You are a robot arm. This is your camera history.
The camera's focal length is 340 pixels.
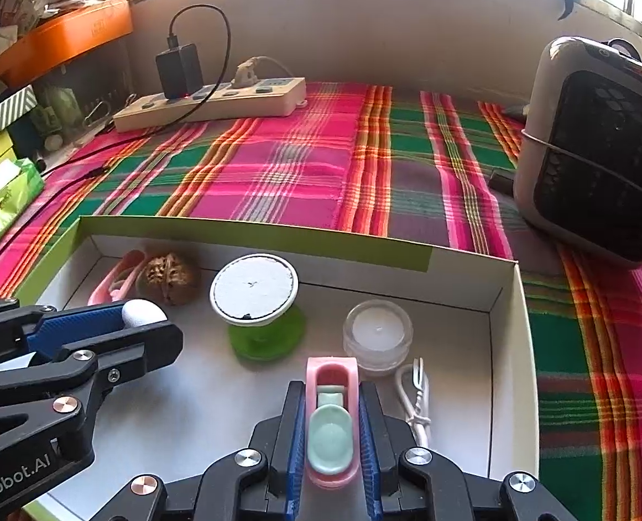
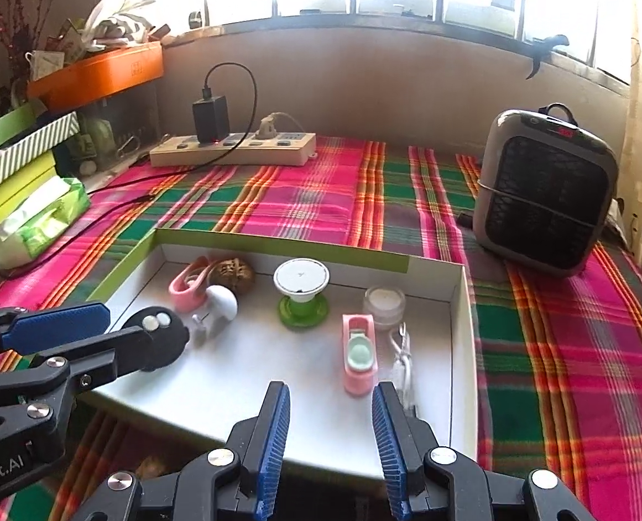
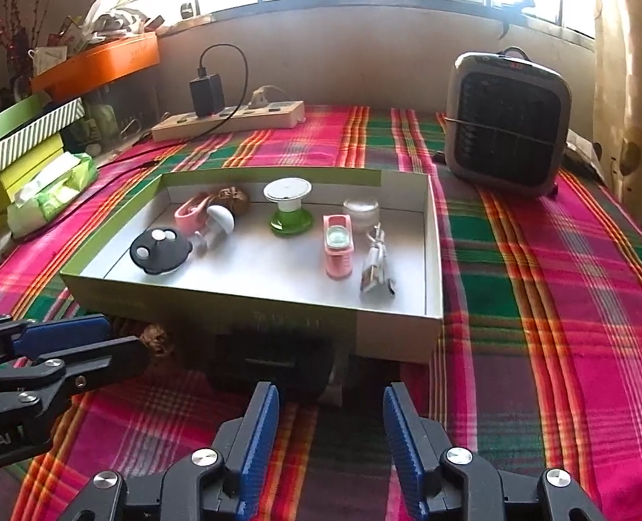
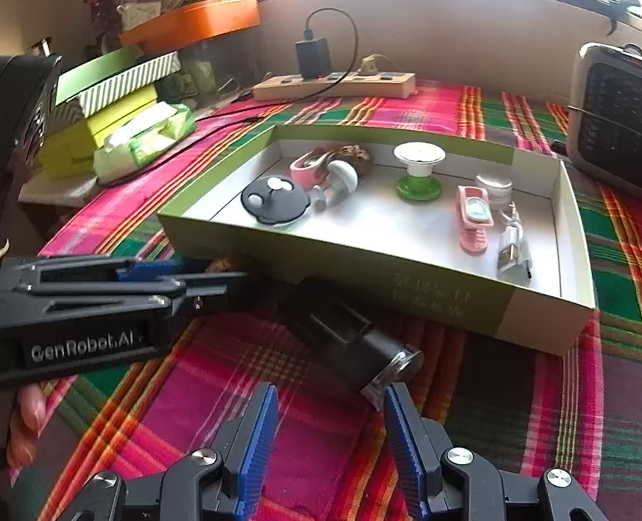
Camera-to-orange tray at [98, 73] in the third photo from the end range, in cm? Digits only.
40.1

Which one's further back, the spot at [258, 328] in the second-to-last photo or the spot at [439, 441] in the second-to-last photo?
spot at [258, 328] in the second-to-last photo

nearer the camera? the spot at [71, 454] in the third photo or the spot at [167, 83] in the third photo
spot at [71, 454] in the third photo

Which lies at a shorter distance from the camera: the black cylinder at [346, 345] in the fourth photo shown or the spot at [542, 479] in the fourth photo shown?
spot at [542, 479] in the fourth photo shown

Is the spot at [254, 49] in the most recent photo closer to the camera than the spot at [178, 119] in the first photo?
No

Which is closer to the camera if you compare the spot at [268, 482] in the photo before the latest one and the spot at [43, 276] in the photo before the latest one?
spot at [268, 482] in the photo before the latest one

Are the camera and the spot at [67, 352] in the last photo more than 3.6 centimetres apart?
Yes

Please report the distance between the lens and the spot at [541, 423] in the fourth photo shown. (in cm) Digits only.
10.6

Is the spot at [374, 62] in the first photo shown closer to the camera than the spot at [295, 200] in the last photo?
No

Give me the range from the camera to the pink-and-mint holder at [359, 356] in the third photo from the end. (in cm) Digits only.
17.1

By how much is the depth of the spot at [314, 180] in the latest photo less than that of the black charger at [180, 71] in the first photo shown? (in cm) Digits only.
8.6

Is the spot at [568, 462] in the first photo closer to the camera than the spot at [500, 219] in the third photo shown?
Yes

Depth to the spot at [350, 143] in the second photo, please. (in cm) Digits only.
51.9

